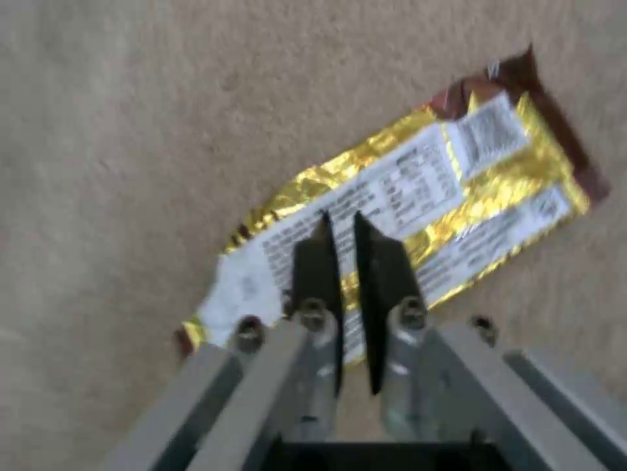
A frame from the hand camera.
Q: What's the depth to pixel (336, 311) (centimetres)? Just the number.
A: 9.8
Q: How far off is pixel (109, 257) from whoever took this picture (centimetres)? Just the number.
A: 15.2
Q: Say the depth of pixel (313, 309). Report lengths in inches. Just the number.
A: 3.8
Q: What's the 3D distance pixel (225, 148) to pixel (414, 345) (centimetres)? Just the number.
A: 11.8
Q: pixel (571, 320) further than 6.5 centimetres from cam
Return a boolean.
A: True
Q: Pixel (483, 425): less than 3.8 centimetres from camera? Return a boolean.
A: False
